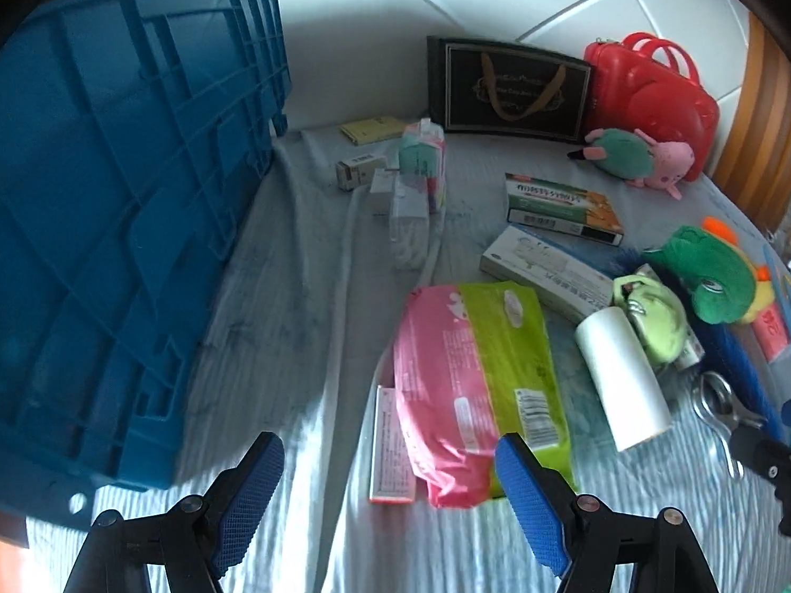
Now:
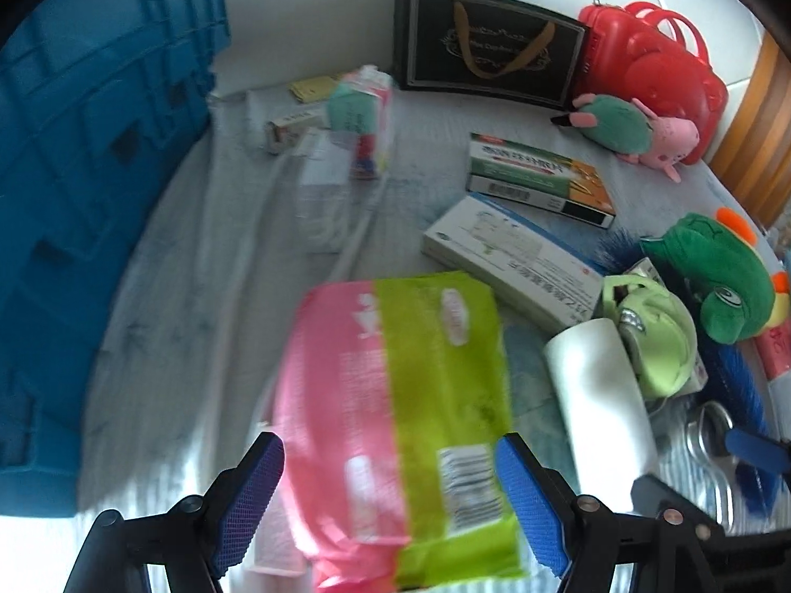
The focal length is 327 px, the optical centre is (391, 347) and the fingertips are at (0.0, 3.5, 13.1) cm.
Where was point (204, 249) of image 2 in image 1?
[305, 263]
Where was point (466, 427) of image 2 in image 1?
[529, 378]
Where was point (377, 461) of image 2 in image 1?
[473, 400]
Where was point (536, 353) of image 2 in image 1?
[568, 339]
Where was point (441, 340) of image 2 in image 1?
[506, 323]
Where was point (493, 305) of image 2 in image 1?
[537, 303]
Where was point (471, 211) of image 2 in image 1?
[513, 237]
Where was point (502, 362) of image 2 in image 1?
[547, 342]
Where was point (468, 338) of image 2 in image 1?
[523, 322]
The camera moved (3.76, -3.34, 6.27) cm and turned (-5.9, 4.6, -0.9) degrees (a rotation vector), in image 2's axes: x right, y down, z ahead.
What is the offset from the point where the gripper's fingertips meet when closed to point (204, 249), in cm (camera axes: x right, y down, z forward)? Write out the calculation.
Same point in image 1: (305, 263)
Lens distortion: too large to triangulate
Estimated depth ≈ 20.1 cm
Right of the camera ≈ -13.5 cm
Down from the camera ≈ -7.1 cm
From the fingertips = (right, down, depth) - fingertips = (-13.5, -7.1, 20.1) - (0.0, 3.5, 13.1) = (-13.5, -10.6, 7.0) cm
Between the fingers? no
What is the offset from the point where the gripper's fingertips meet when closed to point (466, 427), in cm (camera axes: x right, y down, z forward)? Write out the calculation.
Same point in image 1: (529, 378)
Lens distortion: small
Without the rotation = (529, 378) rotated by (5.9, -4.6, 0.9) degrees = (498, 346)
Disparity in y = 346 - 427 = -81 px
Pixels from centre = 346 - 347 = -1 px
Depth = (focal length * move down - pixels from centre * move ahead) / disparity = (327 * (-3.34) - (-1) * 6.27) / (-81) = (-1092.18 - (-6.27)) / (-81) = -1085.91 / (-81) = 13.4 cm
Right of the camera ≈ 3.2 cm
Down from the camera ≈ 3.4 cm
From the fingertips = (right, down, depth) - fingertips = (3.2, 3.4, 13.4) - (0.0, 3.5, 13.1) = (3.2, -0.1, 0.3) cm
Between the fingers? maybe
